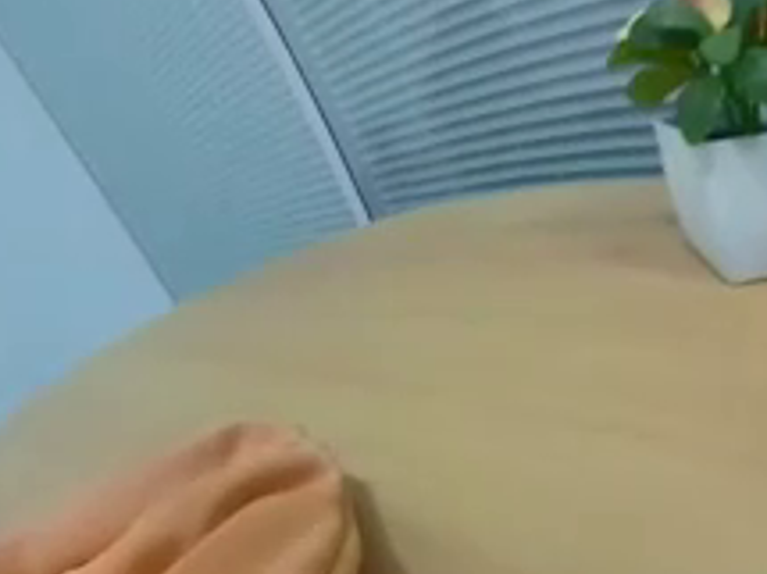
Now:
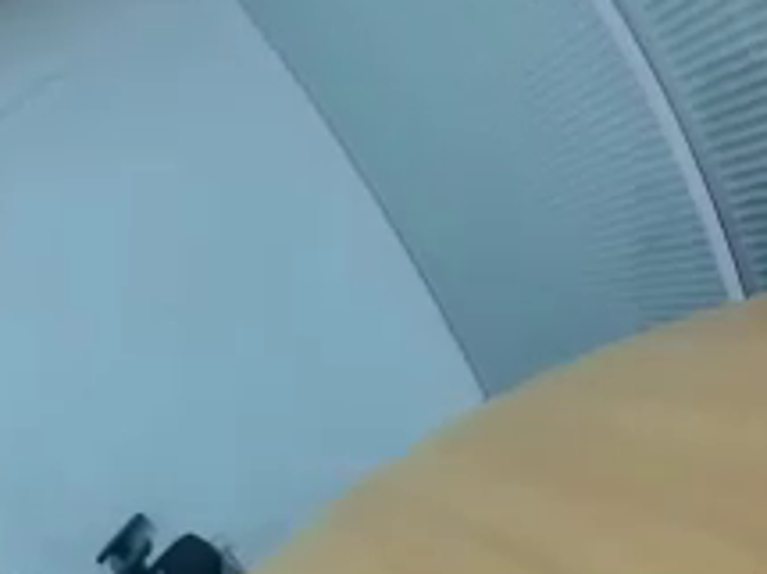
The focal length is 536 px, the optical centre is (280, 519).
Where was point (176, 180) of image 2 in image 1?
out of view
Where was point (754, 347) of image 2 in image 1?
[261, 303]
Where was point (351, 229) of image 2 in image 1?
[52, 186]
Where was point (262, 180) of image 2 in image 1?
out of view
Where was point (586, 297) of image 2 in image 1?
[255, 249]
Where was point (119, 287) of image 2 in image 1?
out of view
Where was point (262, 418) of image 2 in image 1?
out of view
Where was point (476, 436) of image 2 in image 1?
[42, 409]
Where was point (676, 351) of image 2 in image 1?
[212, 310]
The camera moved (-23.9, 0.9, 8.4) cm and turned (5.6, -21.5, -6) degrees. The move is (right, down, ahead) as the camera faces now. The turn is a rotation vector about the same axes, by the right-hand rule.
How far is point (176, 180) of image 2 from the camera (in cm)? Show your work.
Same point in image 1: out of view, so can't triangulate
Depth ≈ 157.6 cm
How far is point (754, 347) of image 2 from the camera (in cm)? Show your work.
Same point in image 1: (261, 303)
Lens distortion: too large to triangulate
Depth ≈ 37.0 cm
